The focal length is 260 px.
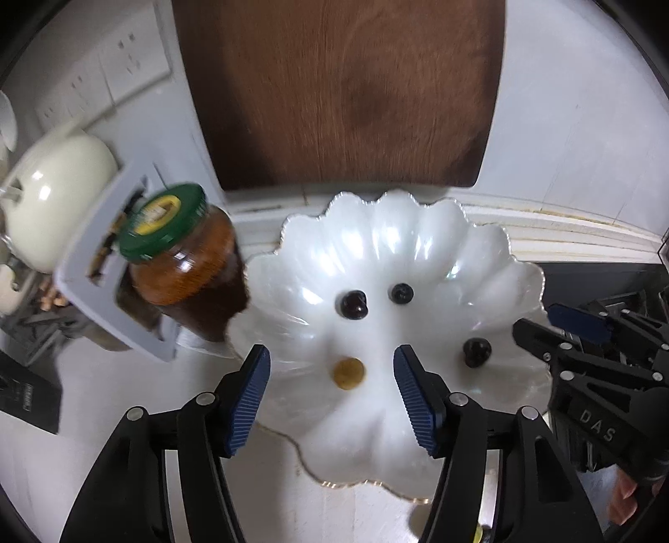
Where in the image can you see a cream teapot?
[59, 196]

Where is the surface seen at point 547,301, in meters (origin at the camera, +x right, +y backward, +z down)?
(0.274, -0.239, 0.023)

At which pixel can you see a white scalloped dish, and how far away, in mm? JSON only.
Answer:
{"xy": [389, 259], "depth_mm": 279}

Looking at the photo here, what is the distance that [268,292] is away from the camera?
0.222m

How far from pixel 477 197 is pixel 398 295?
172 millimetres

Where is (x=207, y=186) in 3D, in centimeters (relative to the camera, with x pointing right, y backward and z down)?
(-14.9, -26.8, -11.8)

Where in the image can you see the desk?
(42, 472)

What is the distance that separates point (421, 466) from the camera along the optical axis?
142 mm

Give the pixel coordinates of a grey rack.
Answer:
(105,301)

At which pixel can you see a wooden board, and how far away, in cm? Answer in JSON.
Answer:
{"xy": [343, 92], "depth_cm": 16.3}

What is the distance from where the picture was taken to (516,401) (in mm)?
154

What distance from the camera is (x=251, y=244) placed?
0.324 meters

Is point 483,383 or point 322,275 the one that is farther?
point 322,275

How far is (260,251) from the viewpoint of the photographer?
323mm

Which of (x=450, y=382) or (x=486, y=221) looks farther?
(x=486, y=221)

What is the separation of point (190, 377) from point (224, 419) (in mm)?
205

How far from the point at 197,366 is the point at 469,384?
27.0 centimetres

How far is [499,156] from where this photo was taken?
0.732ft

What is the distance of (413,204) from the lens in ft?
0.873

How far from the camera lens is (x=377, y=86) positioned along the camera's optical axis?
0.515 feet

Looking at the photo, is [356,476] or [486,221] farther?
[486,221]

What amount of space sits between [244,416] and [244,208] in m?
0.276

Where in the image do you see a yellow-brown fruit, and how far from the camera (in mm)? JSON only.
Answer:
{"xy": [348, 373], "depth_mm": 208}
